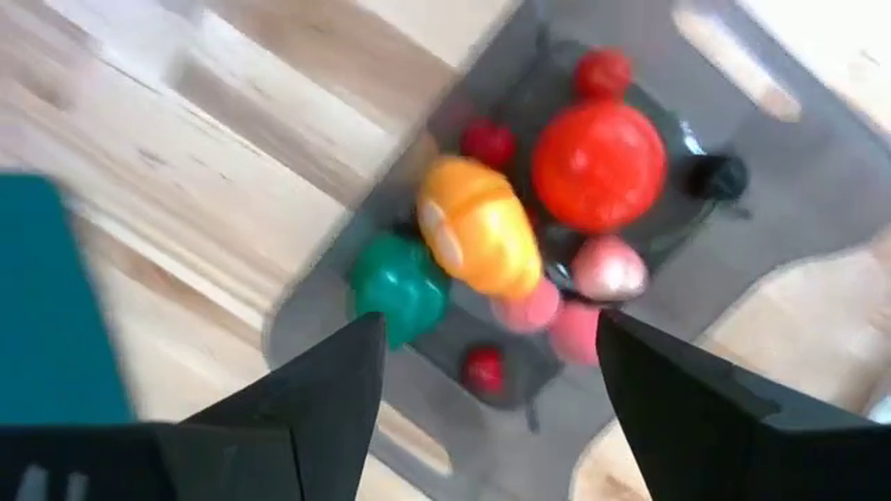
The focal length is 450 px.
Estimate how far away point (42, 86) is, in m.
0.234
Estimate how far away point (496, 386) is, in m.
0.241
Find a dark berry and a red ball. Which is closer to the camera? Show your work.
Dark berry: pixel (720, 176), depth ≈ 20.3 cm
Red ball: pixel (599, 159), depth ≈ 18.1 cm
Compare the depths: 18.1 < 20.3
Closer to the camera: red ball
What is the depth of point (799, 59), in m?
0.211
